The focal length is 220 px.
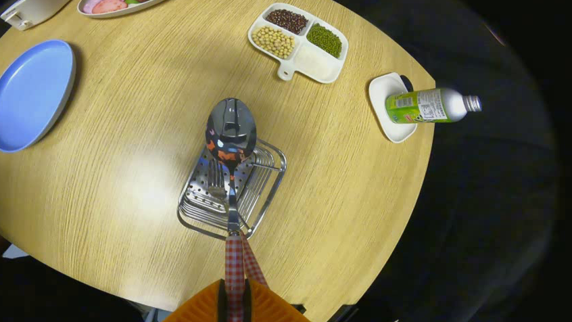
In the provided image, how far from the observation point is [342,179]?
1.092ft

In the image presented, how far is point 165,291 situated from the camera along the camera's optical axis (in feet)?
0.777

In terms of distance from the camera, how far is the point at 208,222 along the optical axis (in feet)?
0.844

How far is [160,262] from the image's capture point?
23.6 cm

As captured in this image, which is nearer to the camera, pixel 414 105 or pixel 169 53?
pixel 169 53

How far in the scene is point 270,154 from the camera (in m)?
0.288

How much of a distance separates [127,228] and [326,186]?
0.942ft

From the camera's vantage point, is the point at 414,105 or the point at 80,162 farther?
the point at 414,105

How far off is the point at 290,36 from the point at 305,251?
1.226 ft

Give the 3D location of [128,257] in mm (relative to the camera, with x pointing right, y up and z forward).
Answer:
(-211, -148, 218)

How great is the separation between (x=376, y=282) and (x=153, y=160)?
0.503m

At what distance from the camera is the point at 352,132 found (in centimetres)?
33.9

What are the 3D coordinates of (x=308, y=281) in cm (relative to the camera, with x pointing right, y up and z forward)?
(4.9, -22.6, 32.2)

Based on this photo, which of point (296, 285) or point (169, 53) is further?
point (296, 285)

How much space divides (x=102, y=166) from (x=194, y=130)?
13.1 centimetres

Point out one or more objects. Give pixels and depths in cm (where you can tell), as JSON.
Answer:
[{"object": "fork", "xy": [216, 183], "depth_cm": 25.5}, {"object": "spoon", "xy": [231, 131]}, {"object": "wooden counter", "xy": [122, 162], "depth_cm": 21.8}, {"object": "blue plate", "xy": [30, 94]}, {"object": "wire cutlery holder", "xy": [264, 185]}]

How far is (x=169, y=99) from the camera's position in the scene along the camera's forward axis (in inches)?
9.48

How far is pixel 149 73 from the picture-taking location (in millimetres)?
230
